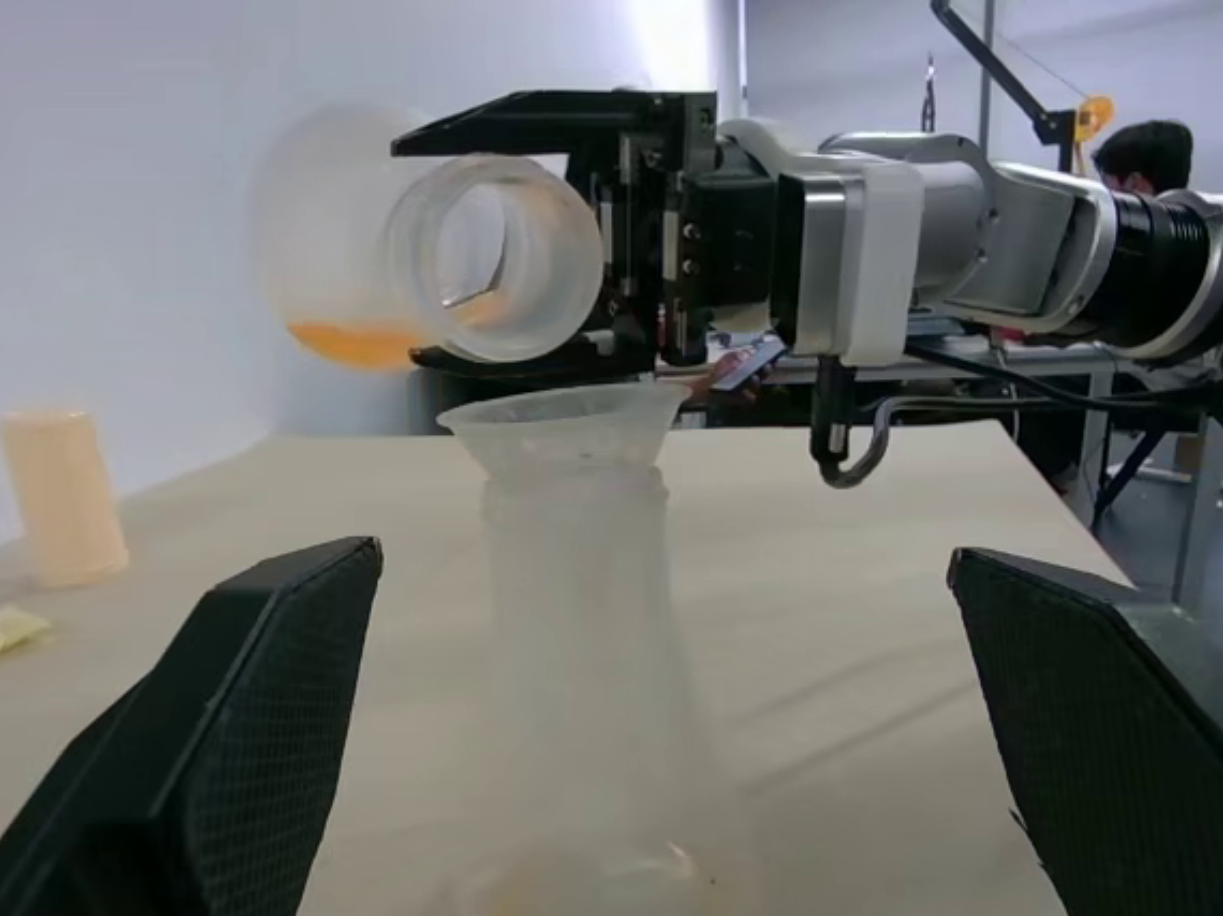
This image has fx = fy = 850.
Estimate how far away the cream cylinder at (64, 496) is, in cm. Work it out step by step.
Real span: about 10.7 cm
Edge pixels: (42, 412), (87, 582)
Apparent span = sqrt((87 - 42)^2 + (582 - 412)^2) = 176 px
Distance = focal length * real span / apparent span = 850 * 10.7 / 176 = 51.7 cm
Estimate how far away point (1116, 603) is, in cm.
7.4
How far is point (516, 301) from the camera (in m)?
0.231
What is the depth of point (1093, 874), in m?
0.073
